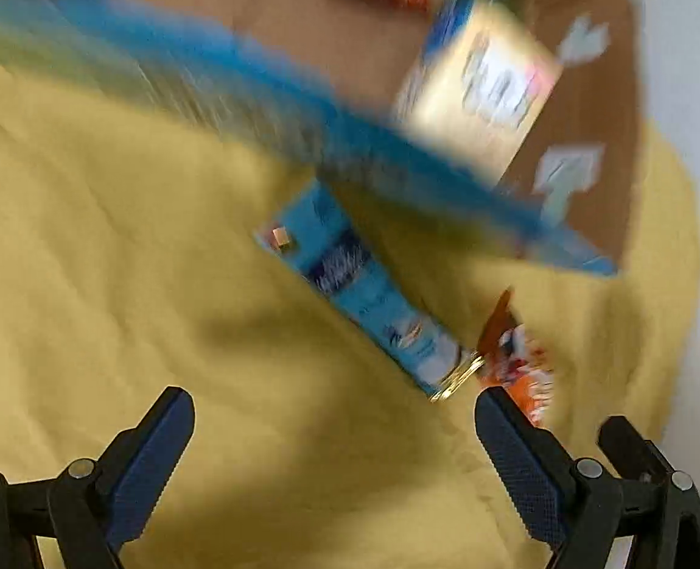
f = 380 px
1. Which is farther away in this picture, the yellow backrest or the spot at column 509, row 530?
I can't spot any yellow backrest.
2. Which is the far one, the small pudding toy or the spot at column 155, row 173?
I'd need a view that shows the small pudding toy, and this one doesn't.
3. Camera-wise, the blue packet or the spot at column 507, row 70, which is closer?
The spot at column 507, row 70
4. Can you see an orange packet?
Yes
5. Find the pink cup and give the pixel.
I don't see any pink cup in this image.
